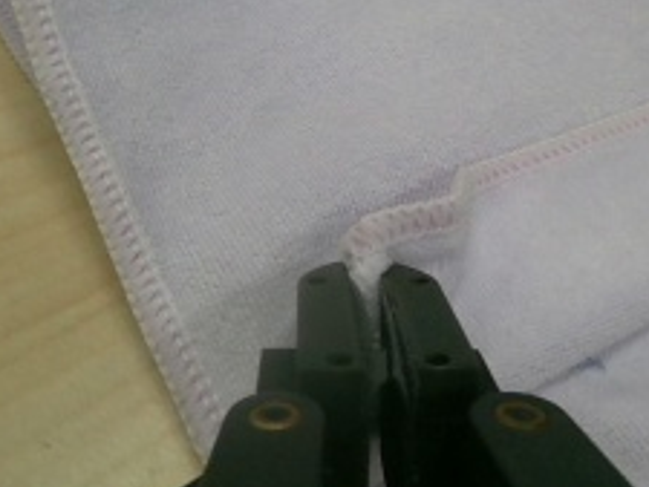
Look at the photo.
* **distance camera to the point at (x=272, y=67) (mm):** 147
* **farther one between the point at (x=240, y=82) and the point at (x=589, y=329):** point at (x=240, y=82)
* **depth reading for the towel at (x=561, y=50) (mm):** 175
